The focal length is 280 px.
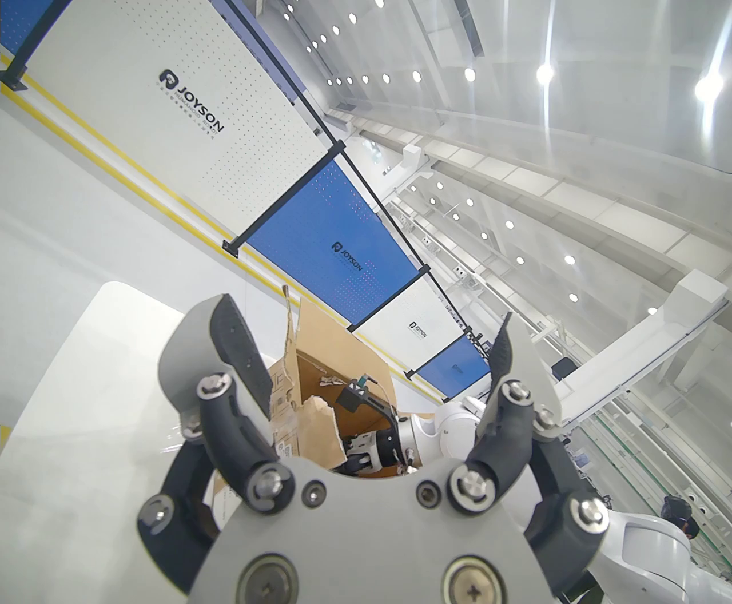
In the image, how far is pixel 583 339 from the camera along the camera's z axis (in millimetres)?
7183

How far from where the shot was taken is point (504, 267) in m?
8.595

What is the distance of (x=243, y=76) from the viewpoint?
154.3 centimetres

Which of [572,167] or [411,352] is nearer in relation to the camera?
[411,352]

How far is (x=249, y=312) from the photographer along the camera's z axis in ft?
5.887

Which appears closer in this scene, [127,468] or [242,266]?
[127,468]

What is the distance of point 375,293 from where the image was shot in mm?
2823

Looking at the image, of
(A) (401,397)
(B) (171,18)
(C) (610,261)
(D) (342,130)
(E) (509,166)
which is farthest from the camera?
(D) (342,130)

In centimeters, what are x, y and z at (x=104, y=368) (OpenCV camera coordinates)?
(-33.8, 8.3, 32.4)

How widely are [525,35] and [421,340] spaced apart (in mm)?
6758

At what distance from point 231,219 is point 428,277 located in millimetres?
1907

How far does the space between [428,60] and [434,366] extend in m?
8.316

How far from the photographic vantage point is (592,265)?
6833 millimetres

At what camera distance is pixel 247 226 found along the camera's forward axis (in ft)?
6.816

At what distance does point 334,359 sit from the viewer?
49.3cm

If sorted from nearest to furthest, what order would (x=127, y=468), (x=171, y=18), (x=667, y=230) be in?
(x=127, y=468)
(x=171, y=18)
(x=667, y=230)

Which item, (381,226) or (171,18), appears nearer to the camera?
(171,18)

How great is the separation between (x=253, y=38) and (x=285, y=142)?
56.6 cm

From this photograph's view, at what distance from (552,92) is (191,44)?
24.284 feet

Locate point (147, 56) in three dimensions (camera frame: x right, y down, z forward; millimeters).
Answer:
(-1256, -1357, 1361)

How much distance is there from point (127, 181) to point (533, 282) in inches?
364.20

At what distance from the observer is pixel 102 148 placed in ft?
4.986

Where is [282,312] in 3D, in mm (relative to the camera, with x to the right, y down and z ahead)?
(-728, 81, 2174)
